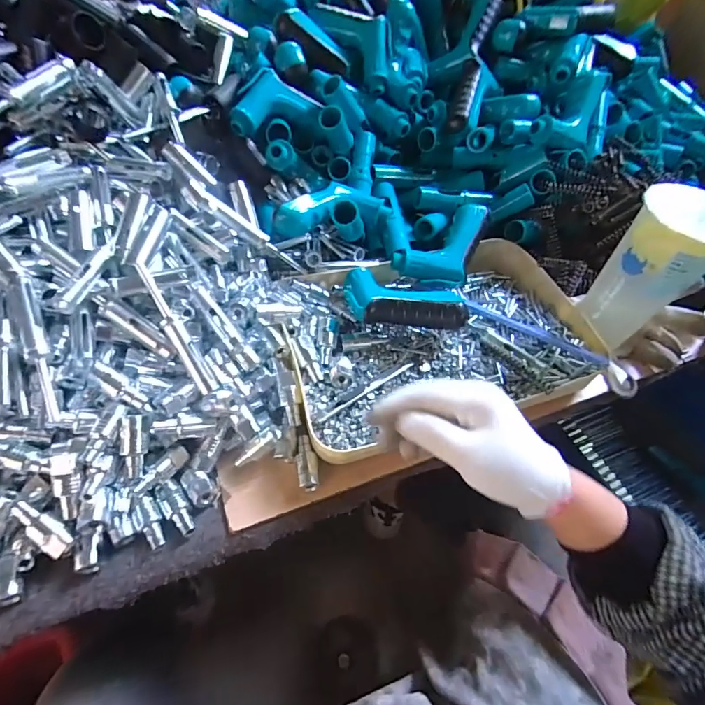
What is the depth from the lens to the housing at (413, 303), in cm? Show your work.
Edge pixels: (343, 287), (467, 319)
Actual span parallel to the image plane ≈ 13.5 cm
Span in the image = √((467 − 343)² + (319 − 287)²) = 128 px
Focal length ≈ 420 px
Distance = focal length × actual span ÷ span in the image = 420 × 13.5 ÷ 128 = 44.3 cm
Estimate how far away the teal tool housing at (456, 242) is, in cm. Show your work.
Edge pixels: (472, 203), (442, 285)
Actual span parallel to the image plane ≈ 10.4 cm
Span in the image = √((472 − 442)² + (285 − 203)²) = 87 px
Distance = focal length × actual span ÷ span in the image = 420 × 10.4 ÷ 87 = 50.2 cm
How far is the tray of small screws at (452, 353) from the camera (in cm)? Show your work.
Edge pixels: (313, 449), (564, 293)
Actual span parallel to the image plane ≈ 32.5 cm
Span in the image = √((564 − 313)² + (449 − 293)²) = 296 px
Distance = focal length × actual span ÷ span in the image = 420 × 32.5 ÷ 296 = 46.1 cm
